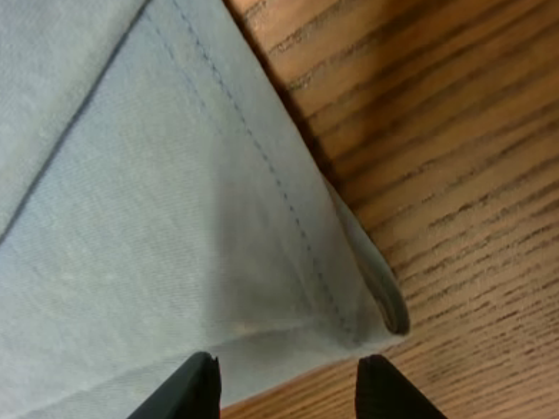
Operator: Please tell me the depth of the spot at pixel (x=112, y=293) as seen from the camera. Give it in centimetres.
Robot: It's 13.4 centimetres away.
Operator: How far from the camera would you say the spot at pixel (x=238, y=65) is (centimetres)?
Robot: The spot at pixel (x=238, y=65) sits about 10.0 centimetres away.
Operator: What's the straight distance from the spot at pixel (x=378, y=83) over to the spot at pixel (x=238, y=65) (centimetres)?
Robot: Best guess: 3.0 centimetres.
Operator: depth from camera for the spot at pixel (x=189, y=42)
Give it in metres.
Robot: 0.100 metres or so.
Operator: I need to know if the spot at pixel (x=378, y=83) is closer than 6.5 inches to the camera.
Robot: yep
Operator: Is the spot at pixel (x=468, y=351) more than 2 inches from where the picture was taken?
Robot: yep
